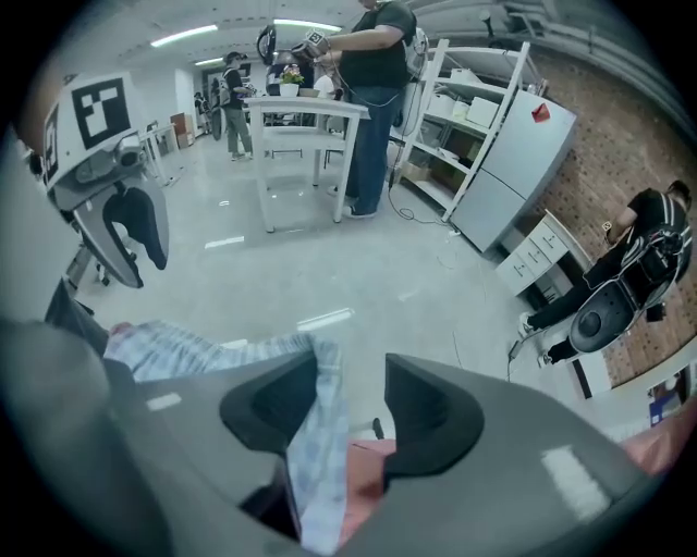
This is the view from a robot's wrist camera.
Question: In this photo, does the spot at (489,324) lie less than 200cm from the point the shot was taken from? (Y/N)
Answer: Y.

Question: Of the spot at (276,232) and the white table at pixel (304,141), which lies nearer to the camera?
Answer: The white table at pixel (304,141).

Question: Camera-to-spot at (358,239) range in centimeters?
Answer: 117.2cm.

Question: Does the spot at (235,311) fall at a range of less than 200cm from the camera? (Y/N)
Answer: Y.

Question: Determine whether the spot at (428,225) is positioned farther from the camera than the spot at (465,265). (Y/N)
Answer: Y.

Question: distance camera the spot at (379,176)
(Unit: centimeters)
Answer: 107.0cm.

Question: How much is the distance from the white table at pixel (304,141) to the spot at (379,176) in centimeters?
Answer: 56.4cm.

